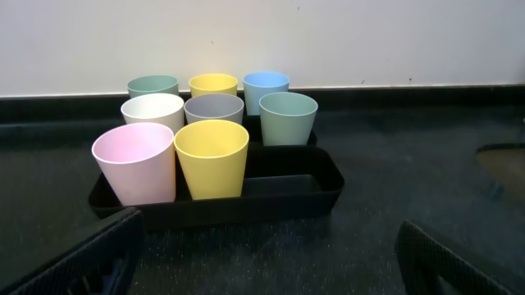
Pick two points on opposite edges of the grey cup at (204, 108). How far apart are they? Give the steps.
True size ≈ 7.9 cm
Edges: (184, 108), (243, 109)
Size in the image = √((243 − 184)² + (109 − 108)²) = 59 px
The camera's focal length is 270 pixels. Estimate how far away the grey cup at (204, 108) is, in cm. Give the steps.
Depth = focal length × true size ÷ size in the image = 270 × 7.9 ÷ 59 = 36.2 cm
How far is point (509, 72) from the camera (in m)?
0.567
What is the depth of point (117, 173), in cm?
24.4
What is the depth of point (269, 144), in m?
0.370
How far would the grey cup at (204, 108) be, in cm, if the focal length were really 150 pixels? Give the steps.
Depth = focal length × true size ÷ size in the image = 150 × 7.9 ÷ 59 = 20.1 cm
